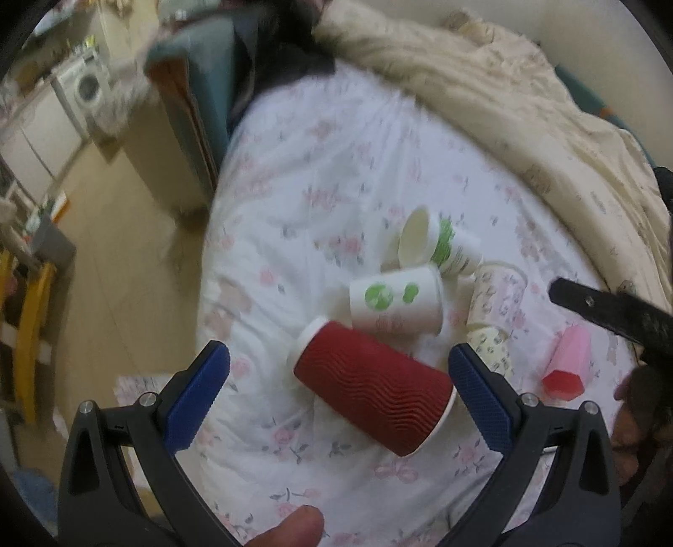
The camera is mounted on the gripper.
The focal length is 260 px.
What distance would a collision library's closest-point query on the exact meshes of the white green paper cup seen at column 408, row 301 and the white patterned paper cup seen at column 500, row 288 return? 4.8 centimetres
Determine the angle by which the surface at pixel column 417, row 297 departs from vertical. 69 deg
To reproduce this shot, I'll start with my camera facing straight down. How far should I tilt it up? 25 deg
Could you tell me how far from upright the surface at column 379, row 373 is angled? 71 deg
